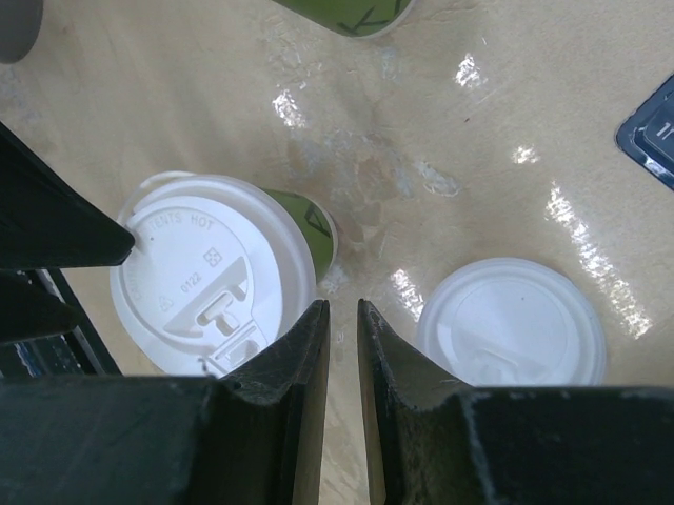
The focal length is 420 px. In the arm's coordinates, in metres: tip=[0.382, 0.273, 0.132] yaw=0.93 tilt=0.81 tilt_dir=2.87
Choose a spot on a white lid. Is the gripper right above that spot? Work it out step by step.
White lid: pixel (507, 321)
Going straight down, the gripper lands at: (410, 264)
Offset right in the image: about 0.058 m
Offset up in the image: about -0.026 m
Image right, in the arm's axes = (cos(yaw), sin(yaw)) = (cos(0.93), sin(0.93)) = (0.598, 0.802)
Image up, in the arm's axes = (-sin(yaw), cos(yaw)) = (-0.802, 0.598)
Move = offset right * image right + offset up * image up = 0.058 * (0.598, 0.802) + (-0.026) * (-0.802, 0.598) = (0.056, 0.031) m
Goal = tip + move = (0.382, 0.273) + (0.056, 0.031) = (0.438, 0.304) m
Distance to move = sqrt(0.056^2 + 0.031^2) = 0.064 m
Lined up (within 0.02 m)? 0.064 >= 0.02, so no
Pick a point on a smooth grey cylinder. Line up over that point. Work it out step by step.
Smooth grey cylinder: pixel (26, 26)
Going straight down, the gripper lands at: (410, 264)
Offset right in the image: about -0.320 m
Offset up in the image: about 0.182 m
Image right, in the arm's axes = (cos(yaw), sin(yaw)) = (cos(0.93), sin(0.93)) = (0.598, 0.802)
Image up, in the arm's axes = (-sin(yaw), cos(yaw)) = (-0.802, 0.598)
Move = offset right * image right + offset up * image up = -0.320 * (0.598, 0.802) + 0.182 * (-0.802, 0.598) = (-0.337, -0.148) m
Goal = tip + move = (0.382, 0.273) + (-0.337, -0.148) = (0.045, 0.125) m
Distance to move = sqrt((-0.337)^2 + (-0.148)^2) = 0.368 m
Already lined up (within 0.02 m)? 0.368 >= 0.02, so no
